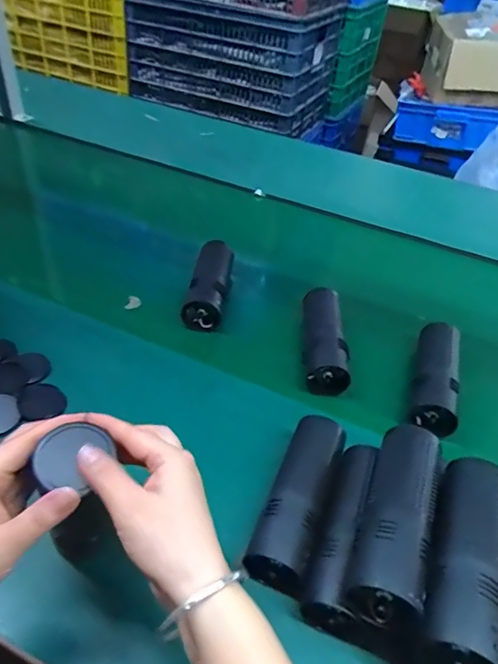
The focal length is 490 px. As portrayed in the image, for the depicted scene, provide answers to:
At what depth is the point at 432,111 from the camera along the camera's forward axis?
5.937 feet

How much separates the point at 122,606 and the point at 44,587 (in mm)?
69

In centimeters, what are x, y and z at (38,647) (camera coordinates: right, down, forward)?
(-17.1, 25.7, 39.5)

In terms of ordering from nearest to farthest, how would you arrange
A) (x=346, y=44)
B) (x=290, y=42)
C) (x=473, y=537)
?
1. (x=473, y=537)
2. (x=290, y=42)
3. (x=346, y=44)

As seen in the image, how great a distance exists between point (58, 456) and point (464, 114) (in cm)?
194.1

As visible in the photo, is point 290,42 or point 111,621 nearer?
point 111,621

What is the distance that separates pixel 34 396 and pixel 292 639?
14.86 inches

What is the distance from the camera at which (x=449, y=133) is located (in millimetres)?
1834

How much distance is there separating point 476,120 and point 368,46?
724 mm

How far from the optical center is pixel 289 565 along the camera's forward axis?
40.9 centimetres

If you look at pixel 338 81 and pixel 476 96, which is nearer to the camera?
pixel 476 96

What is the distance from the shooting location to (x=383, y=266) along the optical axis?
199.5cm

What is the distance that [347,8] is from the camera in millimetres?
1905

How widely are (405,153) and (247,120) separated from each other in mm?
668

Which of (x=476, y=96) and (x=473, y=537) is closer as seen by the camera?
(x=473, y=537)

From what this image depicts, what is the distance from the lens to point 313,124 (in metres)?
2.058

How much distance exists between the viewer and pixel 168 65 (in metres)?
1.875

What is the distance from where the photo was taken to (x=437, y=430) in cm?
56.3

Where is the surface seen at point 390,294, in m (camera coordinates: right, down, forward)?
(0.601, -0.158, 2.067)

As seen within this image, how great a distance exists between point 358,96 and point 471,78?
2.189 feet

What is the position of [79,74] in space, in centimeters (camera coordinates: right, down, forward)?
(-72.7, -110.2, 208.0)

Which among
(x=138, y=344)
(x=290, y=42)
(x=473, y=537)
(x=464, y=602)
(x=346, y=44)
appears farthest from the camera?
(x=346, y=44)

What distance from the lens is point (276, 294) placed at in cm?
206.2
